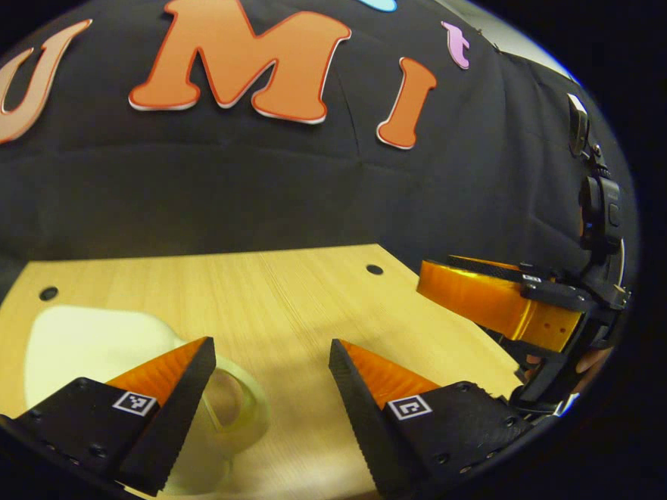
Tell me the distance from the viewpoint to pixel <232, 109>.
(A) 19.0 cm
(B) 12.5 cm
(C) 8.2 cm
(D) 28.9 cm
(D)
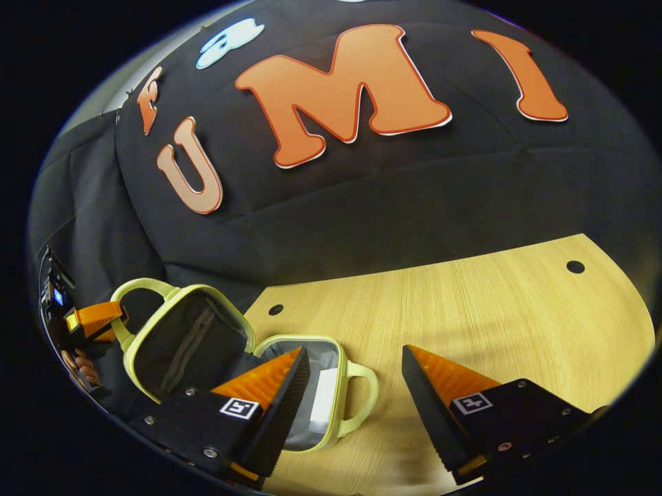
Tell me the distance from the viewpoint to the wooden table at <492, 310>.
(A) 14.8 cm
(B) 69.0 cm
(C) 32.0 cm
(C)
